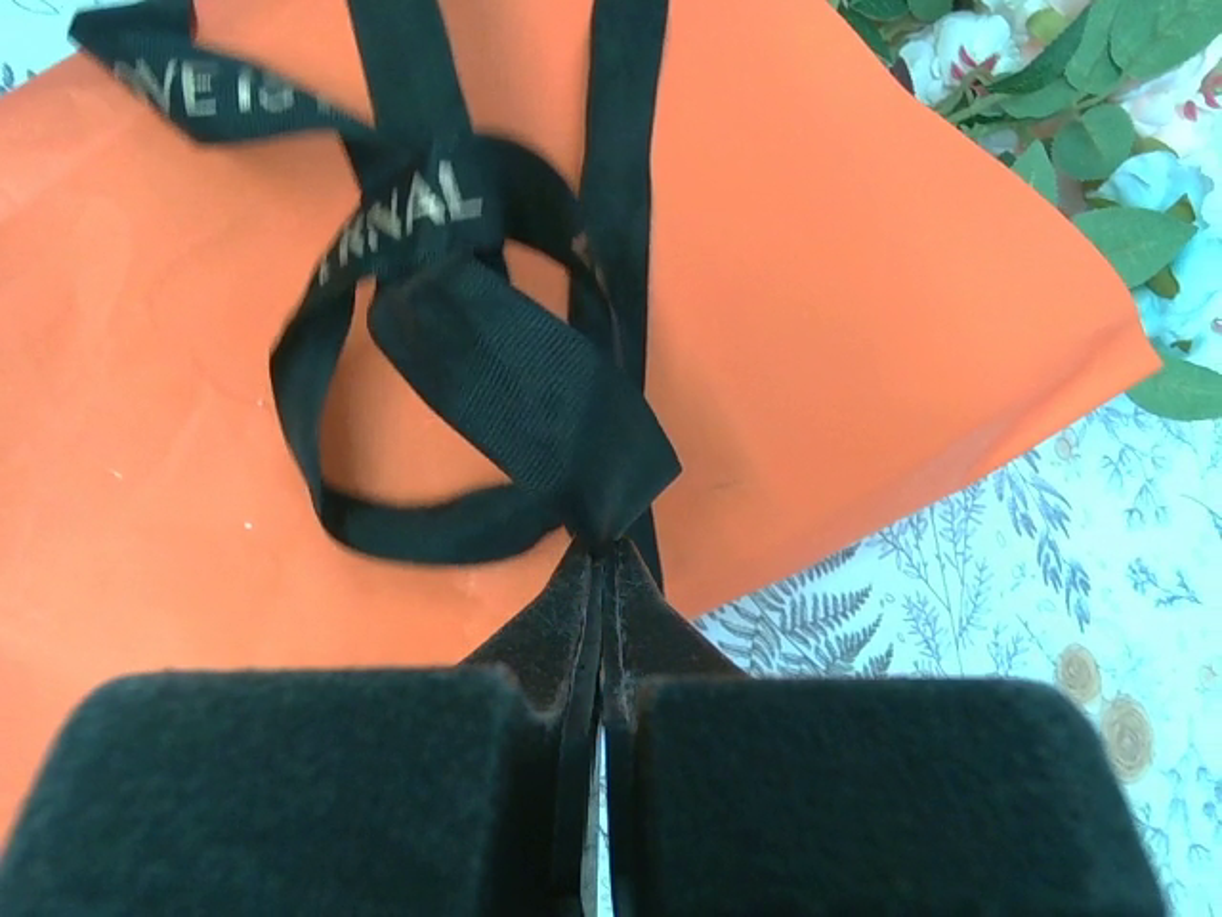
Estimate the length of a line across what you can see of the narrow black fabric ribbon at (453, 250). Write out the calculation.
True size ≈ 9.0 cm
Edges: (279, 340), (570, 191)
Size in the image = √((570 − 279)² + (340 − 191)²) = 327 px
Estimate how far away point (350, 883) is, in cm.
3.0
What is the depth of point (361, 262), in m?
0.173
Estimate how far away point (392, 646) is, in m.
0.208
